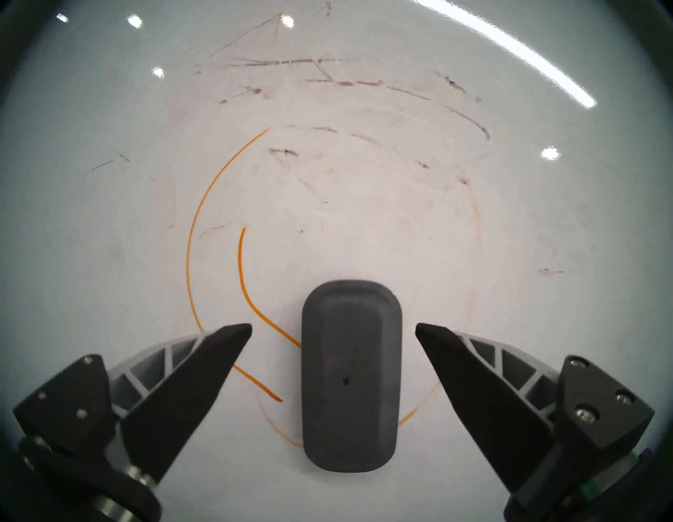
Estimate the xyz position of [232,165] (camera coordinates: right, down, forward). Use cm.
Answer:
(-7.1, -6.5, 17.1)

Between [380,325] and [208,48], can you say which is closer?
[380,325]

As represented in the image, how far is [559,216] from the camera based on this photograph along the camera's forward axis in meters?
0.162

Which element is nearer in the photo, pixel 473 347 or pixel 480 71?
pixel 473 347

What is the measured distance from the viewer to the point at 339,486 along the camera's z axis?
17.2 centimetres

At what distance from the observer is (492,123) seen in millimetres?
163

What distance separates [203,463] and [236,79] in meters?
0.300

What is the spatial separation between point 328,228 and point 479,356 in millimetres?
118

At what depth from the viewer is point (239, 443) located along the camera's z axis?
0.175m

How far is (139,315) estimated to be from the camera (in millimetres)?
176

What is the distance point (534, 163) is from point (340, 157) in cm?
13.9

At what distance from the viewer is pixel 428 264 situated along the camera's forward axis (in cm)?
16.7

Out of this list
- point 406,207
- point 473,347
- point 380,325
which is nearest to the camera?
point 473,347

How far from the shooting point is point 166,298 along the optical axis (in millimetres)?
175

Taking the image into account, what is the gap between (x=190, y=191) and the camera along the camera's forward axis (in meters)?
0.173

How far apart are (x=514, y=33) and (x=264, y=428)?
1.213 feet

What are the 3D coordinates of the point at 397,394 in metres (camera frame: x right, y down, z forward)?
(0.038, 0.081, 0.148)

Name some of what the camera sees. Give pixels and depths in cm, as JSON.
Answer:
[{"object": "eraser", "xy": [351, 375], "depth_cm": 14.5}]
